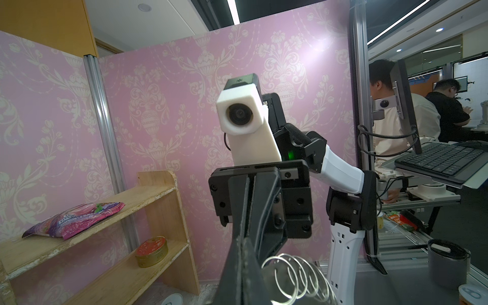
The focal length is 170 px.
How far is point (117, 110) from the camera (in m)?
0.728
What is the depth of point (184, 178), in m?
0.741
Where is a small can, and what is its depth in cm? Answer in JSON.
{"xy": [151, 252], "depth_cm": 56.4}
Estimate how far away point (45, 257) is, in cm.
32.3
